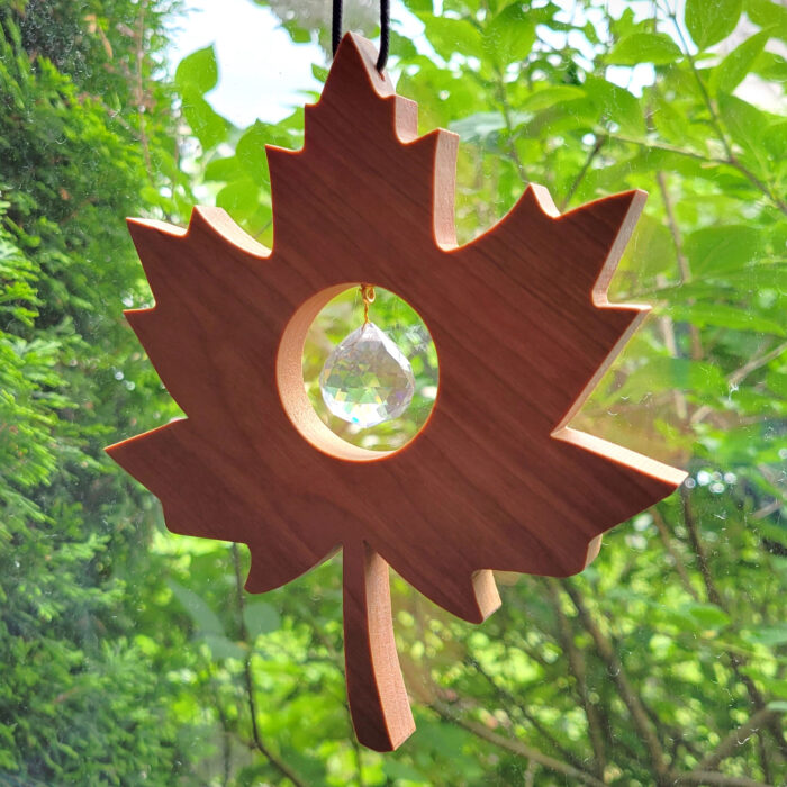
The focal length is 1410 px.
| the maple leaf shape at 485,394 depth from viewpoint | 28.6 cm. |
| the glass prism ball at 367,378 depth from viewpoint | 30.2 cm. |
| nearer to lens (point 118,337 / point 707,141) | Point 707,141. |
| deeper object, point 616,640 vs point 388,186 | Point 616,640. |
